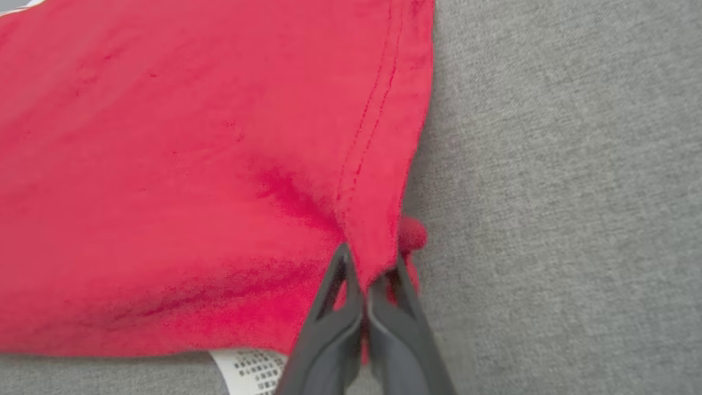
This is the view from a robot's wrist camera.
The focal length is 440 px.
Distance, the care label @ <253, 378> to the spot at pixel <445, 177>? approximately 8.4 cm
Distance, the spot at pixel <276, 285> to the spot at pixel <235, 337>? approximately 2.1 cm
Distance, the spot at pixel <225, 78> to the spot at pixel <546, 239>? approximately 14.1 cm
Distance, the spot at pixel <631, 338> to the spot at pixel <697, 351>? approximately 1.3 cm
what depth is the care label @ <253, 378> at approximately 13.2 cm
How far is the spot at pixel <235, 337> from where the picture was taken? approximately 13.4 cm
